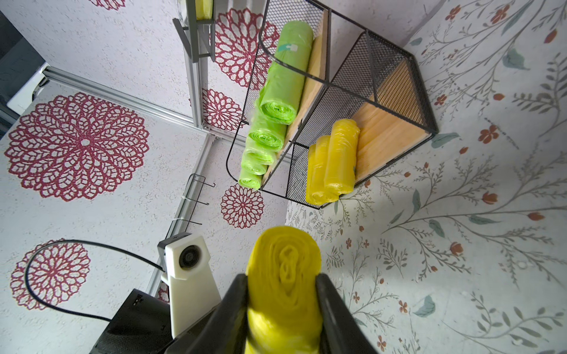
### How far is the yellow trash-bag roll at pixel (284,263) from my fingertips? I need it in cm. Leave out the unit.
1.6

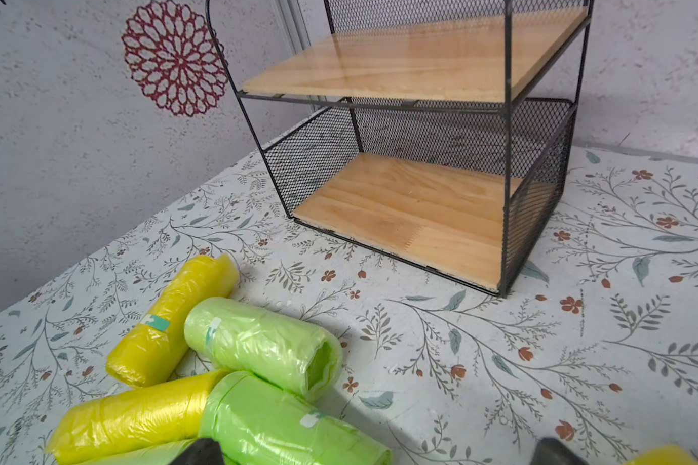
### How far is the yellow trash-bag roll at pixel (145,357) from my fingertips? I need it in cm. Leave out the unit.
29.2

